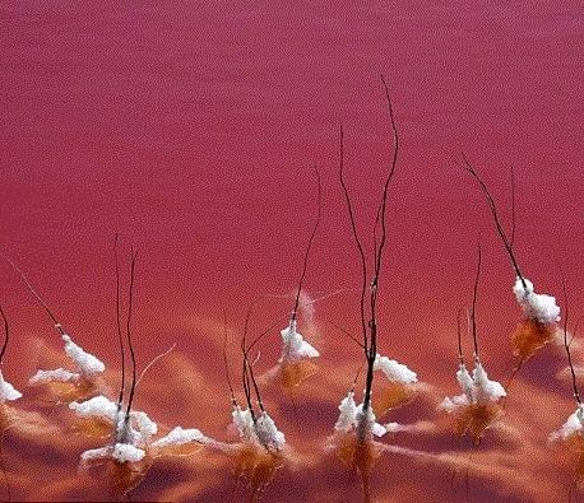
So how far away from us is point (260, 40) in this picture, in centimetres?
292.4 centimetres
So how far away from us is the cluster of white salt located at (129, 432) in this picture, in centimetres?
227.1 centimetres
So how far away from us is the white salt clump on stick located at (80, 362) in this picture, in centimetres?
237.3 centimetres
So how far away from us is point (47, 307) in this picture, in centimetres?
248.1 centimetres
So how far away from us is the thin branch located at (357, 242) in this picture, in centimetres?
250.4 centimetres
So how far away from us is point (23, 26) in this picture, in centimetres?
291.5 centimetres
